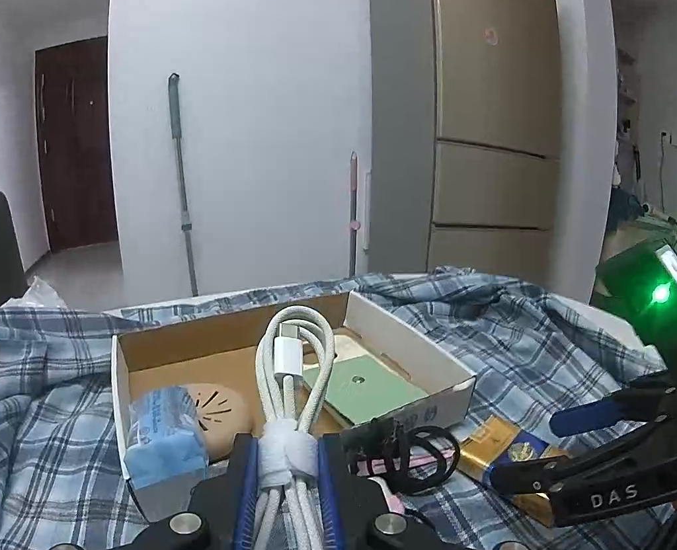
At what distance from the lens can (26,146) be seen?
2794 mm

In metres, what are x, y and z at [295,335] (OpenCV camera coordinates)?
(-0.017, 0.024, 0.161)

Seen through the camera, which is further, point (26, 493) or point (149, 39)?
point (149, 39)

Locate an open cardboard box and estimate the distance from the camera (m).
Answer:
(420, 344), 0.334 m

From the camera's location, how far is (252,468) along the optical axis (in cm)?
9.4

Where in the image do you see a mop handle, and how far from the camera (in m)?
(182, 186), 1.322 m

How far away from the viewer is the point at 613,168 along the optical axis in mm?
1457

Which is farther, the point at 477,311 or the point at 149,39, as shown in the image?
the point at 149,39

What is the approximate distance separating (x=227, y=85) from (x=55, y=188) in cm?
307.4

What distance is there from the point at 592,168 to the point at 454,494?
5.433 ft

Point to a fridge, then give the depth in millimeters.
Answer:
[492,93], 1079 millimeters

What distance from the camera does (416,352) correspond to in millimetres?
340

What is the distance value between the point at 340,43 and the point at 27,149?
3195 millimetres

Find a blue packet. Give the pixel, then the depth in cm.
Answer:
[162,430], 18.1 cm

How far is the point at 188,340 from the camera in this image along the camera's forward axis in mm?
347

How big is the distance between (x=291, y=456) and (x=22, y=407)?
0.276m

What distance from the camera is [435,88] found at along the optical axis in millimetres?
1058

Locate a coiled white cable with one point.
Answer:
[291, 357]

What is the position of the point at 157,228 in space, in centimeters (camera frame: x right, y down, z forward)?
(-63.3, -18.2, 134.1)

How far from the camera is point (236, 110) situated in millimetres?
1327

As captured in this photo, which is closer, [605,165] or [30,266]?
[605,165]

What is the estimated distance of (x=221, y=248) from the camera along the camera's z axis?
4.748ft
